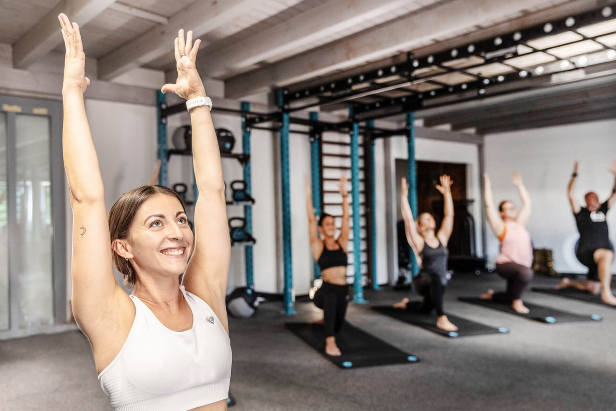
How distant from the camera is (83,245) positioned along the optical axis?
89 centimetres

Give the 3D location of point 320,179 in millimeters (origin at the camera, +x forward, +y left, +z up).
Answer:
(7059, -192, 387)

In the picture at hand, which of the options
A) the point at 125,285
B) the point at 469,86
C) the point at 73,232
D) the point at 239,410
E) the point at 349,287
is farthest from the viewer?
the point at 349,287

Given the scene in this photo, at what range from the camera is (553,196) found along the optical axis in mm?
9094

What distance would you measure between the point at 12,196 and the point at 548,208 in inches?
351

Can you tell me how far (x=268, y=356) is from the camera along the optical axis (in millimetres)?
3988

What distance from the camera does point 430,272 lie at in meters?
4.96

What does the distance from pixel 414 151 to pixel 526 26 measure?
387cm

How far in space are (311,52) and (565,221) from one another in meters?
6.55

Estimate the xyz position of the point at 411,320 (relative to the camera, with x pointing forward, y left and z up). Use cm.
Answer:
(516, -114, -127)

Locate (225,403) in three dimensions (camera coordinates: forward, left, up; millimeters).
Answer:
(1074, 191, -455)

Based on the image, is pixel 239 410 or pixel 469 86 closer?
pixel 239 410

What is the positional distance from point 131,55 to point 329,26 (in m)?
2.18

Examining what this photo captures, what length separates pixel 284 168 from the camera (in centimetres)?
560

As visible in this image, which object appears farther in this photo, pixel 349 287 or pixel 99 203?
pixel 349 287

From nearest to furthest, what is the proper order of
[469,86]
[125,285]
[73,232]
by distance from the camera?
[73,232] < [125,285] < [469,86]

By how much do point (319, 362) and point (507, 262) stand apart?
3.03 metres

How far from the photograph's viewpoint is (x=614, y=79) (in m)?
6.39

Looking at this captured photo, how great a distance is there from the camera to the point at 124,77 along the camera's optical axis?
5.47 metres

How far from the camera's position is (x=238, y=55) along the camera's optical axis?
480 centimetres

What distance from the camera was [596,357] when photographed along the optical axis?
387cm

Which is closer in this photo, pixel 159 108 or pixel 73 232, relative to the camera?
pixel 73 232

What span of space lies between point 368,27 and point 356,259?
305cm
